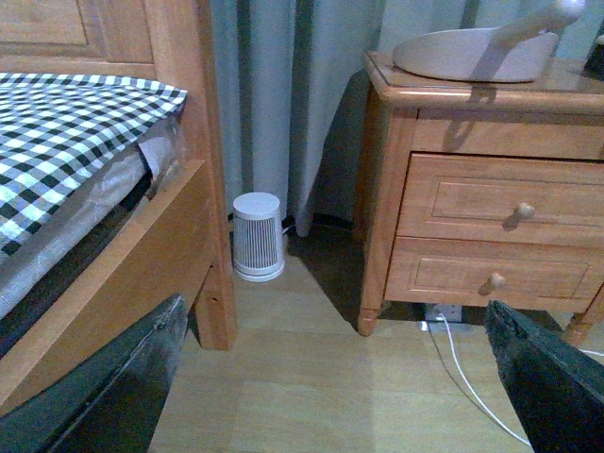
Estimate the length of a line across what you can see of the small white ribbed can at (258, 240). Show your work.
Real size ≈ 22.0 cm
Edge pixels: (257, 192), (259, 281)
Apparent size = √((259 - 257)² + (281 - 192)²) = 89 px
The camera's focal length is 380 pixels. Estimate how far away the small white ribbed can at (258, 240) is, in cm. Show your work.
Distance from the camera = focal length × real size / apparent size = 380 × 22.0 / 89 = 93.9 cm
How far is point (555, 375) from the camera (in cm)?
7.6
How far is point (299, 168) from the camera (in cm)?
97.6
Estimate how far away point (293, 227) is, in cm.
110.9
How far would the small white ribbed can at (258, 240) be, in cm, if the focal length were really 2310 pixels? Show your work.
Distance from the camera = focal length × real size / apparent size = 2310 × 22.0 / 89 = 571.0 cm
